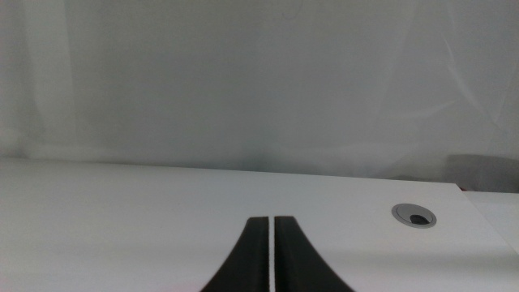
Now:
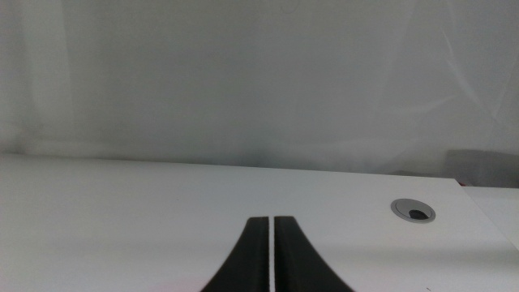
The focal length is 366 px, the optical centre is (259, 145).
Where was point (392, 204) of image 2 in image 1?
[392, 209]
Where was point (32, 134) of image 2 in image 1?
[33, 138]
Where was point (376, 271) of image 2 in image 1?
[376, 275]
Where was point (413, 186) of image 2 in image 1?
[413, 190]
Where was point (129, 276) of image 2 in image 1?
[128, 279]
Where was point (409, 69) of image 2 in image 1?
[410, 74]
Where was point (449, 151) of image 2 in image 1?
[450, 156]
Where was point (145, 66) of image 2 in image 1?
[146, 70]
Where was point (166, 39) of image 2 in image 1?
[167, 44]
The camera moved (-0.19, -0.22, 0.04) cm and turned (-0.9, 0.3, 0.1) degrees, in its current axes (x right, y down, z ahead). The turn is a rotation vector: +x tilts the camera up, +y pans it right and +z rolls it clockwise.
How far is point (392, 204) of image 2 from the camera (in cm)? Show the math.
In image 1: (392, 209)
Lens distortion: small
Without the rotation = (392, 209) rotated by (0.9, -0.3, -0.1) degrees = (390, 203)
Shift in x = 390 - 392 = -2 px, too small to triangulate
Depth by eye ≈ 50.9 cm
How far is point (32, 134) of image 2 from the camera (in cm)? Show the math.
In image 1: (33, 138)
Lens distortion: small
Without the rotation = (33, 138) rotated by (0.9, -0.3, -0.1) degrees = (30, 133)
Shift in x = 30 - 32 = -2 px, too small to triangulate
Depth by eye ≈ 59.1 cm
